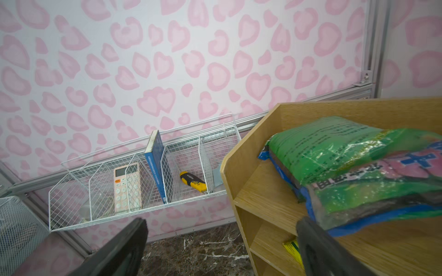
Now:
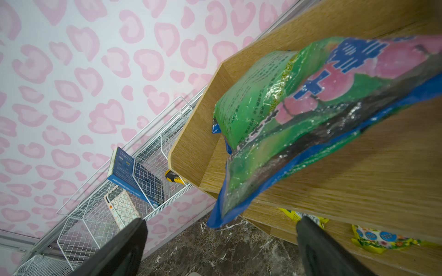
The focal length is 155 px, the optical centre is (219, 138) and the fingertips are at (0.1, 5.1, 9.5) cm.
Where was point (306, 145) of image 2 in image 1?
[411, 202]
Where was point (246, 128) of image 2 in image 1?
[317, 167]
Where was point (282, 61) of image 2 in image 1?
[362, 128]
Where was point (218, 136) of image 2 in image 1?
[258, 163]
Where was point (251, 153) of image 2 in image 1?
[351, 189]
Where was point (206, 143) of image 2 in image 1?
[250, 164]
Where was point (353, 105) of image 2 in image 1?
out of view
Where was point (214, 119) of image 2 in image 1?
[267, 146]
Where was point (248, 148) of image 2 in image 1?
[346, 184]
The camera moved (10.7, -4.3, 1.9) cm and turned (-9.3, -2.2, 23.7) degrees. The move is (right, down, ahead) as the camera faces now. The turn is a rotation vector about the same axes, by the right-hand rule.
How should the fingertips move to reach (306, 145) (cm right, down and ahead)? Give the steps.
Same point in image 1: (411, 202)
Lens distortion: small
Corrected for the turn = (411, 202) rotated by (9.3, 2.2, -23.7) degrees = (429, 92)
Disparity in x = 429 − 306 = 123 px
Pixels from centre = 429 − 219 = 210 px
Depth = (focal length × move right − pixels from centre × move ahead) ÷ disparity = (155 × 10.7 − 210 × 1.9) ÷ 123 = (1658.5 − 399) ÷ 123 = 1259.5 ÷ 123 = 10.2 cm
Right of the camera = (x − centre x) × depth ÷ focal length = (306 − 219) × 10.2 ÷ 155 = 5.7 cm
Down from the camera = (y − centre y) × depth ÷ focal length = (145 − 138) × 10.2 ÷ 155 = 0.5 cm
From the fingertips = (right, down, depth) − fingertips = (5.7, 0.5, 10.2) − (0.1, 5.1, 9.5) = (5.6, -4.6, 0.7) cm
Between the fingers? no
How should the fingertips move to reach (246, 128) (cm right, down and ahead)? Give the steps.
Same point in image 1: (317, 167)
Lens distortion: small
Corrected for the turn = (317, 167) rotated by (9.3, 2.2, -23.7) degrees = (324, 99)
Disparity in x = 324 − 246 = 78 px
Pixels from centre = 324 − 219 = 105 px
Depth = (focal length × move right − pixels from centre × move ahead) ÷ disparity = (155 × 10.7 − 105 × 1.9) ÷ 78 = (1658.5 − 199.5) ÷ 78 = 1459 ÷ 78 = 18.7 cm
Right of the camera = (x − centre x) × depth ÷ focal length = (246 − 219) × 18.7 ÷ 155 = 3.3 cm
Down from the camera = (y − centre y) × depth ÷ focal length = (128 − 138) × 18.7 ÷ 155 = -1.2 cm
From the fingertips = (right, down, depth) − fingertips = (3.3, -1.2, 18.7) − (0.1, 5.1, 9.5) = (3.2, -6.3, 9.2) cm
Between the fingers? no
